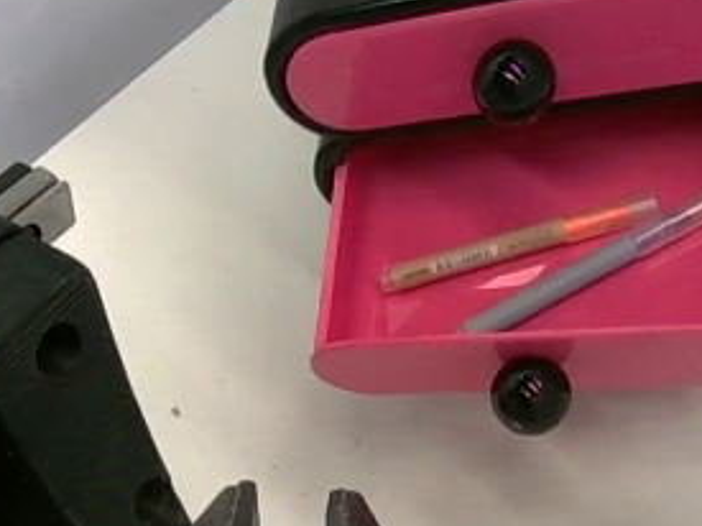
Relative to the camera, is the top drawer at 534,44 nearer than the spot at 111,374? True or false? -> false
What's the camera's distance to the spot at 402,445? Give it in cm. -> 46.2
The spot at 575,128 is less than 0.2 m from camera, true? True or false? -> false
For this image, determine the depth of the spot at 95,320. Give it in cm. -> 13.6
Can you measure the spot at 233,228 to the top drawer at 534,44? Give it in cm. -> 25.5
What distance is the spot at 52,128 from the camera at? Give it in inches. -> 29.9
